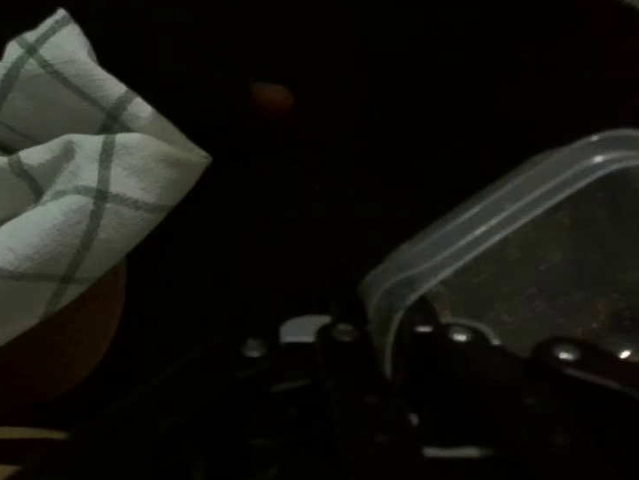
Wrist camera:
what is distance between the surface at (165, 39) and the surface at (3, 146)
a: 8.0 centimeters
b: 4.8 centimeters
a
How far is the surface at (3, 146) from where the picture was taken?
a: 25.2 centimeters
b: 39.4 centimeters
a
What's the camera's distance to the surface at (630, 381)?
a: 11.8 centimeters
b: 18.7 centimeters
a
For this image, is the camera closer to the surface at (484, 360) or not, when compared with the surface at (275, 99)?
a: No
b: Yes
b
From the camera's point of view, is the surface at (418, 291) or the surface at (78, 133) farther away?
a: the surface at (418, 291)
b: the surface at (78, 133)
b
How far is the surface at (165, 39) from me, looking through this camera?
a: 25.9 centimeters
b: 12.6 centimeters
a
